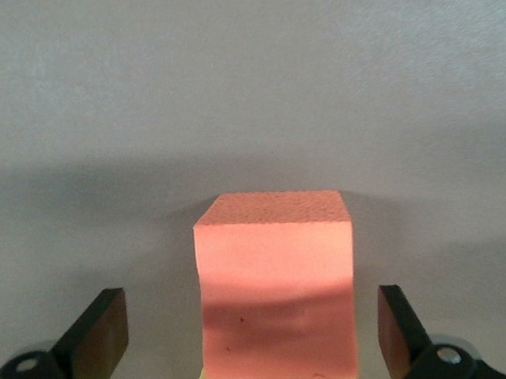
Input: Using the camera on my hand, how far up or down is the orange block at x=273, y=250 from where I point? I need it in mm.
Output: 18 mm up
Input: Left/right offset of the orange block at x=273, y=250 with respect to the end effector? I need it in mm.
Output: 8 mm to the right
